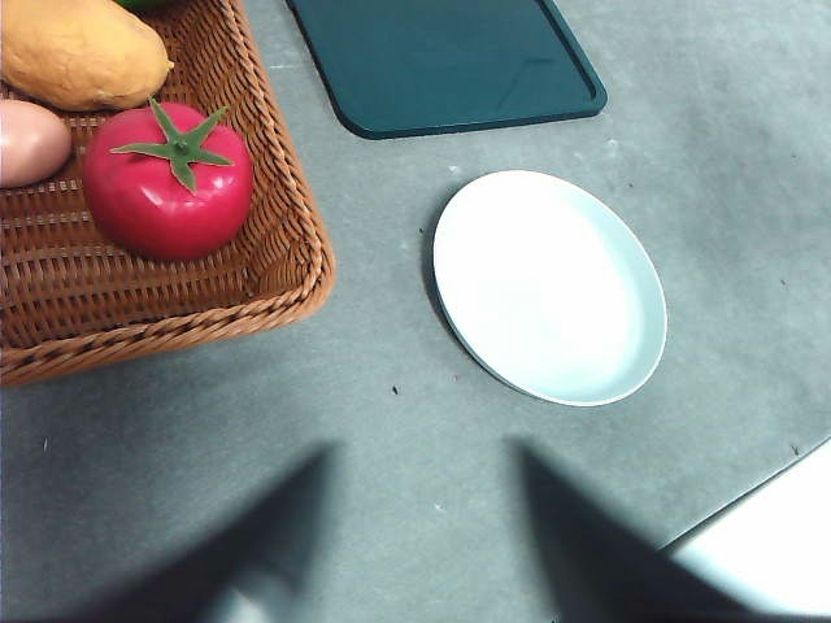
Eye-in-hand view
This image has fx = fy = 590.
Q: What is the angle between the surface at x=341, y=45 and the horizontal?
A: 2 degrees
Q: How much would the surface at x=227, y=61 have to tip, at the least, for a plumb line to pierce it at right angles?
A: 68 degrees
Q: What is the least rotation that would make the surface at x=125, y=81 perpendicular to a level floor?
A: 23 degrees
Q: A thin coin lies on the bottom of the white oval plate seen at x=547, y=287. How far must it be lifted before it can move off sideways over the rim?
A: 0.5 inches
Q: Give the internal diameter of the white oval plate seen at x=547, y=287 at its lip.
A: 6.9 inches
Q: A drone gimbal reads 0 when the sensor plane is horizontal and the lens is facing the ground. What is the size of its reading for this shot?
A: 32 degrees
